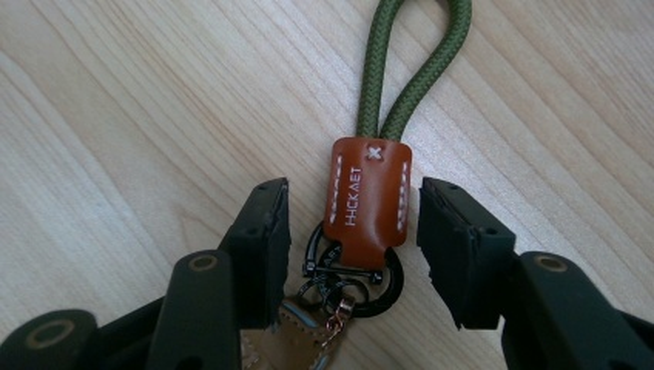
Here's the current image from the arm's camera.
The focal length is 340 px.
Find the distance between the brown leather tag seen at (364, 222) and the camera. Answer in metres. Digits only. 0.100
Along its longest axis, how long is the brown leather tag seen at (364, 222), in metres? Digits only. 0.039
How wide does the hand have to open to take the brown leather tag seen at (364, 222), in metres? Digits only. 0.025
